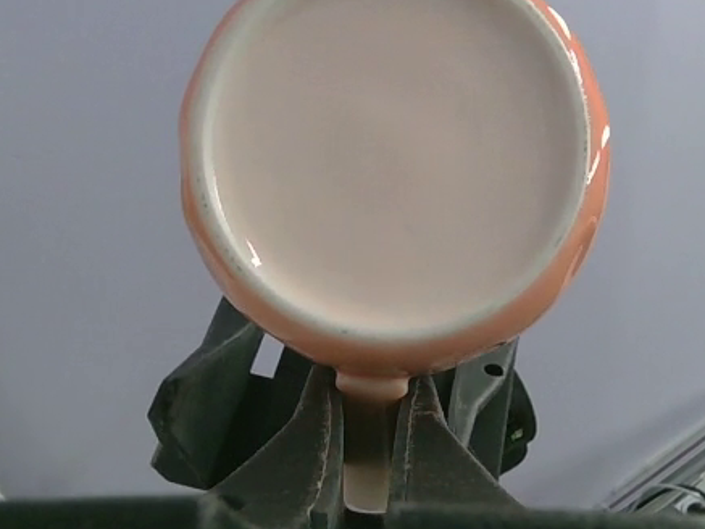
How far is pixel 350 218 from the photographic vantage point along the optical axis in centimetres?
11.3

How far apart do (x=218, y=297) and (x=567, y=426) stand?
44.6cm

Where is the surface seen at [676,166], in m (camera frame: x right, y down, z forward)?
(0.384, -0.116, 0.725)

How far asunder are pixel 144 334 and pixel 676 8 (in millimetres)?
695

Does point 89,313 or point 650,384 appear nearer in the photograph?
point 89,313

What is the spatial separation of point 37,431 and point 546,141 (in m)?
0.73

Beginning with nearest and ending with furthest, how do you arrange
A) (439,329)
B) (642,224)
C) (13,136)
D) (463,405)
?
(439,329), (463,405), (13,136), (642,224)

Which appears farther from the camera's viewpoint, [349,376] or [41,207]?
[41,207]

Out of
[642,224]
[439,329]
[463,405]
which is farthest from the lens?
[642,224]

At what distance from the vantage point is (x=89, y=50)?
0.67 metres

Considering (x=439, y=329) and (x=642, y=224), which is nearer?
(x=439, y=329)

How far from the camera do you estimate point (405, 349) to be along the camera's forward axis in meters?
0.11

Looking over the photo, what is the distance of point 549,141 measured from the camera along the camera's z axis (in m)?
0.11

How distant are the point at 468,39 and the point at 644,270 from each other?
0.71 m

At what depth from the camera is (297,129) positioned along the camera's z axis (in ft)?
0.38

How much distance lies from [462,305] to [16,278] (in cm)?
67.9

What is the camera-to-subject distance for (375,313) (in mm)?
109

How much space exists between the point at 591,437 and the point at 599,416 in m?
0.03

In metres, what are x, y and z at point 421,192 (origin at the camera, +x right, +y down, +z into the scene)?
(0.012, -0.012, 0.112)

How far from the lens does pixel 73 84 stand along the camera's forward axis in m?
0.67

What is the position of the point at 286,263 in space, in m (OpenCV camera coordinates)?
(-0.011, 0.000, 0.113)

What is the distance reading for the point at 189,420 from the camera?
0.19m

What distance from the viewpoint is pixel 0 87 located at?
26.05 inches
